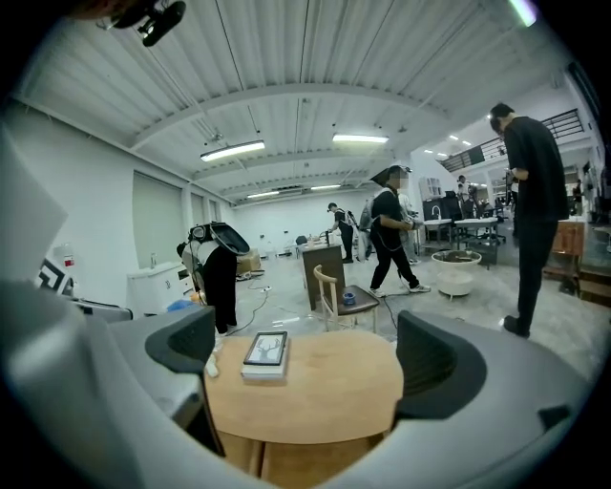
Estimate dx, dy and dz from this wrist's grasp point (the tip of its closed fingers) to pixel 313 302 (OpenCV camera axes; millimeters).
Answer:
(121, 684, 1539)

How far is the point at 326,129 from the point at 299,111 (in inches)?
29.05

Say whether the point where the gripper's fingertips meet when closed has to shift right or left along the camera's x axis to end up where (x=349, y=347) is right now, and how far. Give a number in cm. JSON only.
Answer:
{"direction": "right", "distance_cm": 20.8}

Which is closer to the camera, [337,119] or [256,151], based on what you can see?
[337,119]

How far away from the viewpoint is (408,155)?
9.568ft

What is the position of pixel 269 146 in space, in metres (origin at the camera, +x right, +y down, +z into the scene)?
(-0.718, -1.970, 2.678)

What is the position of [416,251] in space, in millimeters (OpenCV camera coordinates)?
(2764, 272, 3019)

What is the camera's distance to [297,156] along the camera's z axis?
3.12 metres

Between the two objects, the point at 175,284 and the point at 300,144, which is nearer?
the point at 175,284

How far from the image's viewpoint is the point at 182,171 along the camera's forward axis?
254.5cm

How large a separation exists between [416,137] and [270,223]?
4.64 metres

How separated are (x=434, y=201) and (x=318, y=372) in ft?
12.65

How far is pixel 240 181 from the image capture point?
4.13 m

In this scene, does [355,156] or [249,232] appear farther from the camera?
[249,232]

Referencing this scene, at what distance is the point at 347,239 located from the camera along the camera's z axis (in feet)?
10.78

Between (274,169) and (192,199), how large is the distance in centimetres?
248.2

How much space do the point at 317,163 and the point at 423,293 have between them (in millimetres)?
3826

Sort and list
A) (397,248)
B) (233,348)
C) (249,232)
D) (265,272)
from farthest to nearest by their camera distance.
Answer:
(249,232)
(265,272)
(397,248)
(233,348)

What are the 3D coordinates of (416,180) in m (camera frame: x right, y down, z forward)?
(2.865, -1.517, 2.976)

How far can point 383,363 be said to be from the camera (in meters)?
0.40

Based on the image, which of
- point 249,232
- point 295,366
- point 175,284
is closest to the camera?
point 295,366

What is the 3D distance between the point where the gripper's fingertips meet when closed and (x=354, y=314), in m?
0.95

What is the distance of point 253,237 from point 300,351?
4.33 m

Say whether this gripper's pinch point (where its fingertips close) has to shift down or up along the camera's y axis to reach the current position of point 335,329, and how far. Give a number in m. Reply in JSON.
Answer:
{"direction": "down", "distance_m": 0.534}

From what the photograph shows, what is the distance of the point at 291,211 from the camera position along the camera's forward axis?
14.726 feet

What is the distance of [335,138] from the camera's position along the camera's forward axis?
7.322ft

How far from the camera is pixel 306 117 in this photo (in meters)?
1.97
